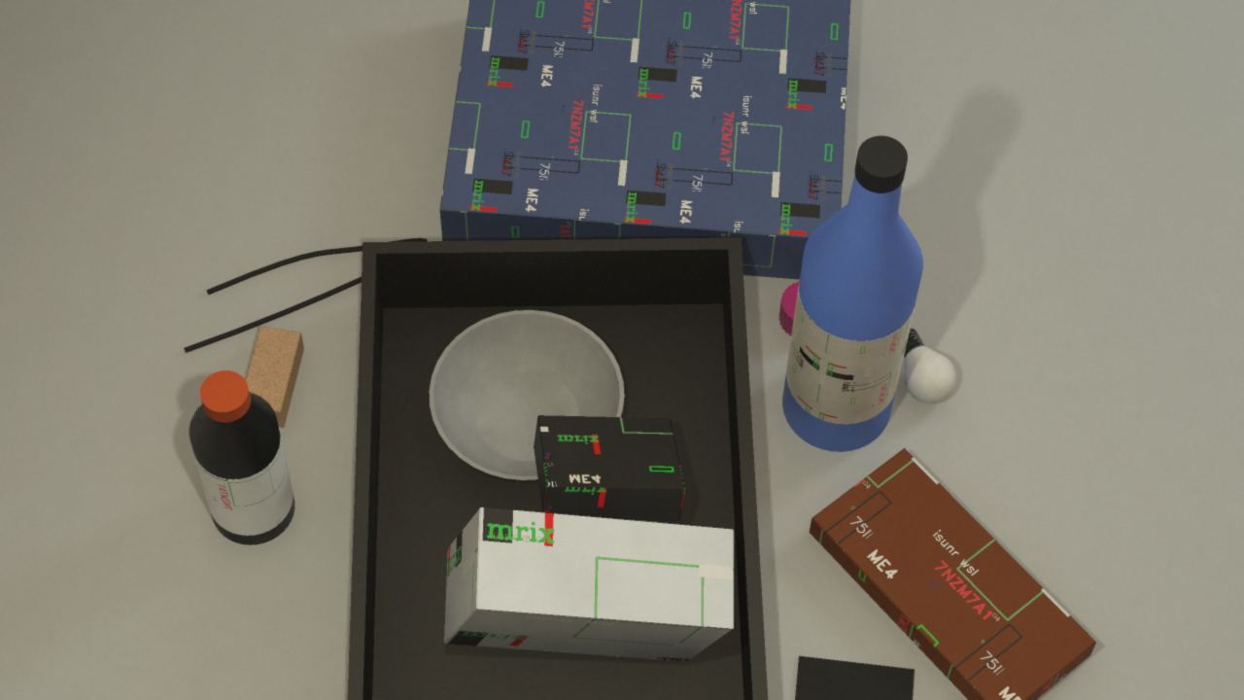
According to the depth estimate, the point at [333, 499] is 1.68 metres from the camera.
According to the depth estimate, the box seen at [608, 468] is 1.59 metres from the camera.
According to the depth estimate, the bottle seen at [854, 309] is 1.55 metres from the camera.
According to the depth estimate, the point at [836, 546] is 1.65 metres from the camera.
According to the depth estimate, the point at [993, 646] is 1.61 metres from the camera.
